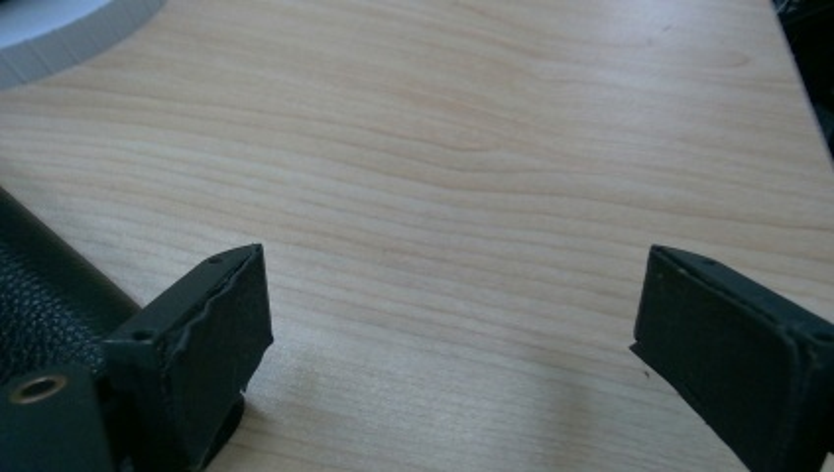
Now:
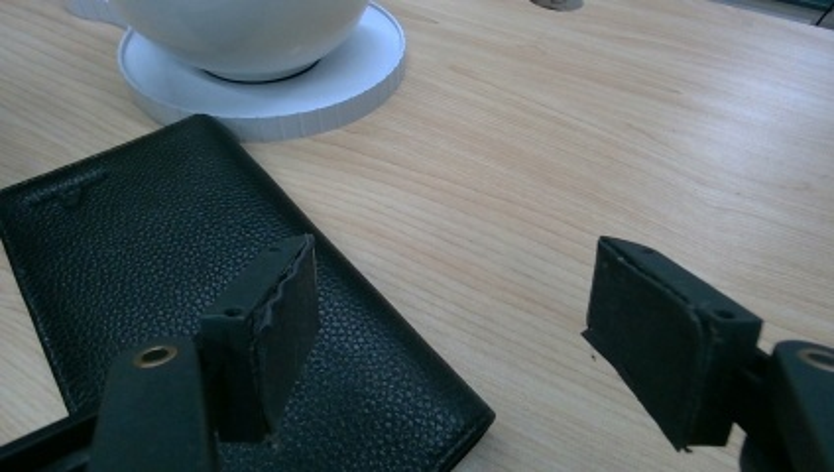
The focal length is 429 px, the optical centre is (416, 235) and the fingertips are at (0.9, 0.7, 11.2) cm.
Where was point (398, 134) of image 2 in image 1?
[162, 60]
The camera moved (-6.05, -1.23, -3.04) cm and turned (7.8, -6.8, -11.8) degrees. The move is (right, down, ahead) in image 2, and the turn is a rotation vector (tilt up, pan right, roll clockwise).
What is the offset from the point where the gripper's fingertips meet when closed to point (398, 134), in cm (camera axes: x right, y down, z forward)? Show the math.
In image 1: (162, 60)
Lens distortion: small
Corrected for the turn = (162, 60) rotated by (-7.8, 6.8, 11.8) degrees = (267, 94)
Shift in x = 267 - 398 = -131 px
Pixels from centre = 267 - 416 = -149 px
Depth = (focal length * move right - pixels from centre * move ahead) / shift = (429 * (-6.05) - (-149) * (-3.04)) / (-131) = (-2595.45 - 452.96) / (-131) = -3048.41 / (-131) = 23.3 cm
Right of the camera = (x - centre x) * depth / focal length = (398 - 416) * 23.3 / 429 = -1.0 cm
Down from the camera = (y - centre y) * depth / focal length = (134 - 235) * 23.3 / 429 = -5.5 cm
Offset = (right, down, depth) - fingertips = (-1.0, -5.5, 23.3) - (0.9, 0.7, 11.2) = (-1.9, -6.2, 12.1) cm
Between the fingers? no
